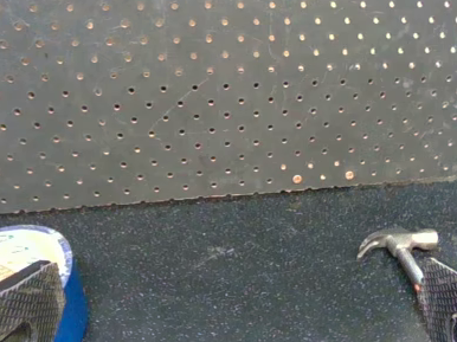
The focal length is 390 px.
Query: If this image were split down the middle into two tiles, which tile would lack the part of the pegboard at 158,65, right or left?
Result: Right
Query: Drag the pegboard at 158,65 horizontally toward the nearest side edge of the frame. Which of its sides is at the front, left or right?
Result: Left
